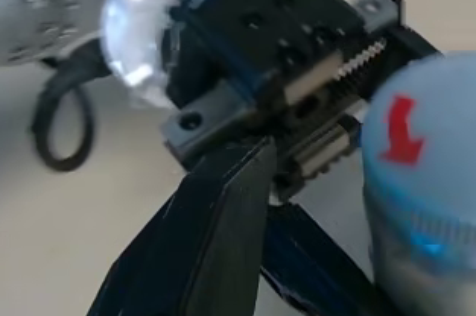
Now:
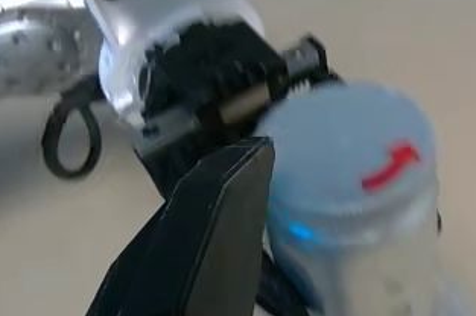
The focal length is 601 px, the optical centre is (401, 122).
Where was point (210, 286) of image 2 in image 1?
on the gripper
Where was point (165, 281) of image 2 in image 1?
on the gripper
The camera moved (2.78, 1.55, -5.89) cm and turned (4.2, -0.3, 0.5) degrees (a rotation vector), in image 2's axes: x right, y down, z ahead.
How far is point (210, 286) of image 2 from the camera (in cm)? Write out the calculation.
Same point in image 1: it moves with the camera, so can't triangulate
Estimated depth ≈ 8.7 cm
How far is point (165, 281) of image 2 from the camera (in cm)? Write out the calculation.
Same point in image 1: it moves with the camera, so can't triangulate
Estimated depth ≈ 8.0 cm
